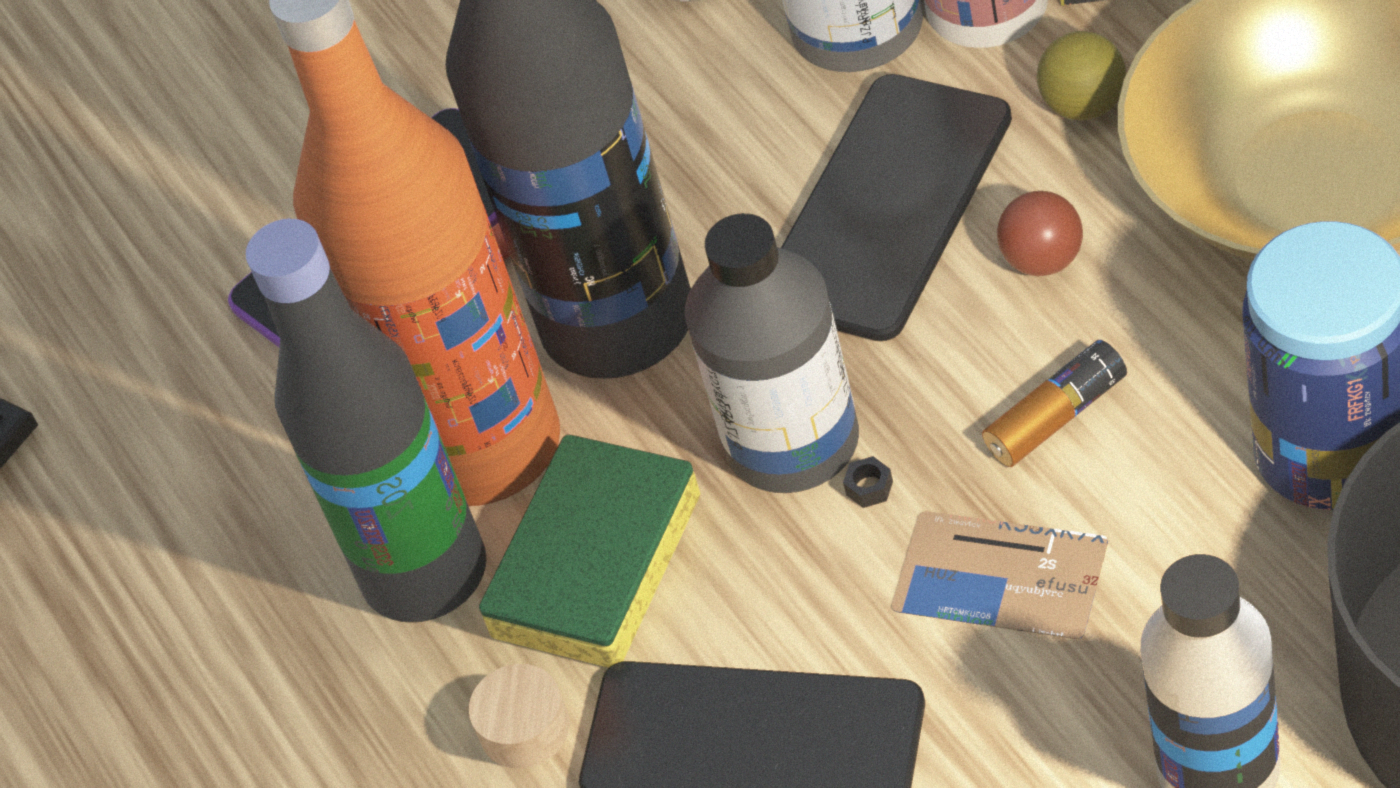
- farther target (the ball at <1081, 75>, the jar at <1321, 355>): The ball.
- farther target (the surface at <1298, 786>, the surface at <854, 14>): The surface at <854, 14>.
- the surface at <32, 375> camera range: 161 cm.
